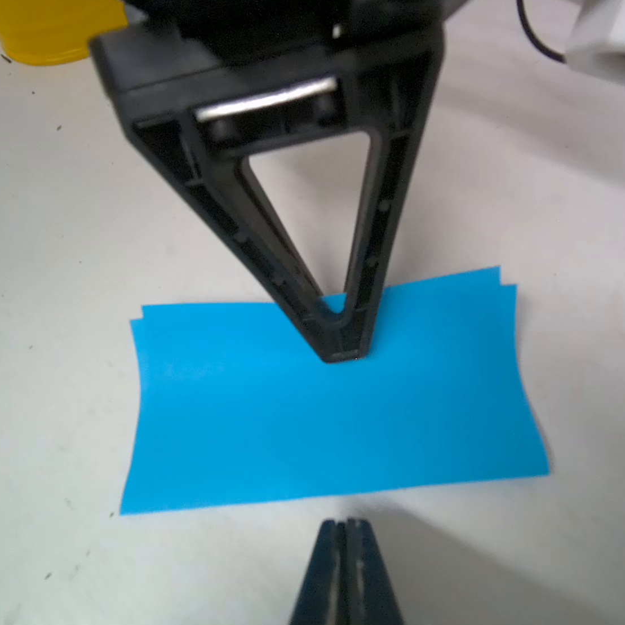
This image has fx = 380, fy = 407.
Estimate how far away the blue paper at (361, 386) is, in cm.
12.2
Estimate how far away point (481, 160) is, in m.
0.169
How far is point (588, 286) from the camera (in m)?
0.135
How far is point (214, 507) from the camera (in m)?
0.108
